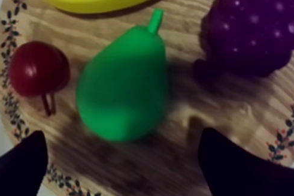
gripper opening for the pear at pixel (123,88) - 6.0cm.
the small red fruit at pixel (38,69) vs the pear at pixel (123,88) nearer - The pear.
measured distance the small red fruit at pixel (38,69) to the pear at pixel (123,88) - 8.1cm.
